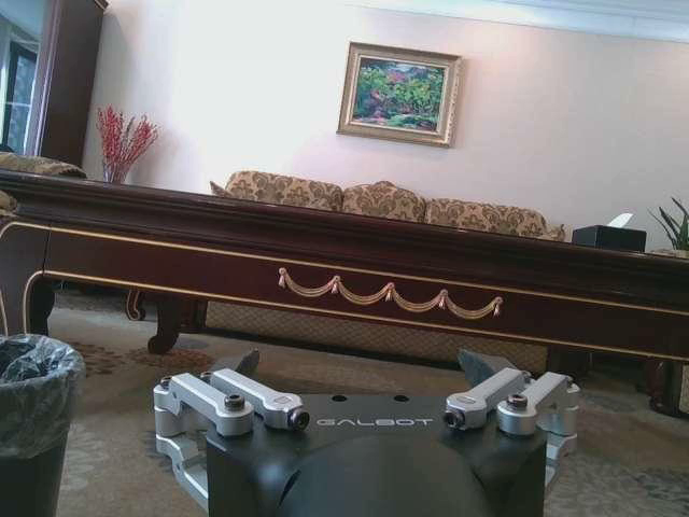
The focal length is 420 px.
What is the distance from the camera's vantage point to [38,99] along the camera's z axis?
257.9cm

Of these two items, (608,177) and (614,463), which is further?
(608,177)

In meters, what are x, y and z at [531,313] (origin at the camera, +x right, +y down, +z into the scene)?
(0.387, 0.106, 0.849)

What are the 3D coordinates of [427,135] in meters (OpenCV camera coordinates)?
(0.619, -0.885, 2.948)

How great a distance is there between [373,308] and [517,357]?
139.0cm

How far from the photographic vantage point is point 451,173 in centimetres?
294.8

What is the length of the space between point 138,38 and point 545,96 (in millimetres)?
2933

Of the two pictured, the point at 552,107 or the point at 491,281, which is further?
the point at 552,107

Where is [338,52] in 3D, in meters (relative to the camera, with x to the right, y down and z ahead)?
(-0.006, -1.487, 2.982)

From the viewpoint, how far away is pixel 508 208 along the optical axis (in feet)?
8.68

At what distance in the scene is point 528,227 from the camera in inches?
101.28

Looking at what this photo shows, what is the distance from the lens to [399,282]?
2.810ft

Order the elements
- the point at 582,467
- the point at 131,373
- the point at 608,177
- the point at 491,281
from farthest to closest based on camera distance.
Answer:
the point at 608,177 → the point at 131,373 → the point at 582,467 → the point at 491,281

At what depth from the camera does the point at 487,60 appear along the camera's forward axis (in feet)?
9.70

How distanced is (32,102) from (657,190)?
410.0 centimetres

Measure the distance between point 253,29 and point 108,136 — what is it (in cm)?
125.7

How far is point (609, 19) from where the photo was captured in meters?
2.94

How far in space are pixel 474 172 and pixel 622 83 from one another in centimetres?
122.0

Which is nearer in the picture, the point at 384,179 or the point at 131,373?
the point at 131,373

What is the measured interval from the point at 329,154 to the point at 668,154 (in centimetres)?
235.0

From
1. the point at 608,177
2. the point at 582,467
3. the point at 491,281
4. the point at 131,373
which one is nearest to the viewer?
the point at 491,281

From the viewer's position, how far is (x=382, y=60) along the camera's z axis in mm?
2961

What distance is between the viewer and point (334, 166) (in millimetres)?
2972
